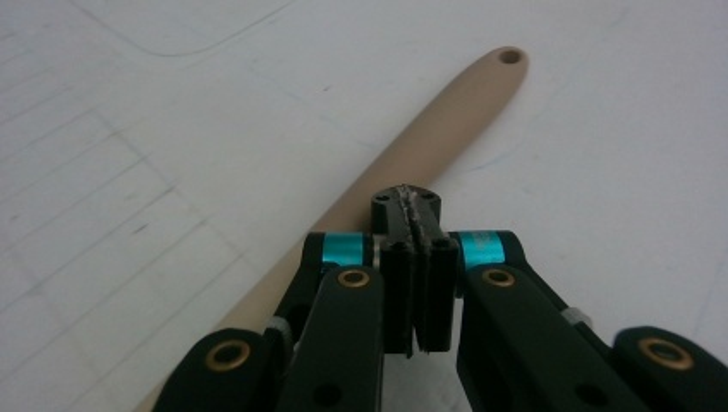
What's the camera depth reading for the spot at (608, 254)? -> 4.6 in
which is deeper the spot at (299, 86) or the spot at (672, 315) -> the spot at (299, 86)
Please tell me the depth of the spot at (60, 335) as seen from the camera. -> 4.1 in
How far does the camera sit from the spot at (412, 239)? -> 3.2 in
What's the depth of the spot at (291, 21) in this frame? -> 7.2 in
How far from the spot at (60, 335) is the spot at (608, 254)? -> 6.5 in
So how far away from us is the spot at (19, 366) in this picture? -> 4.0 in
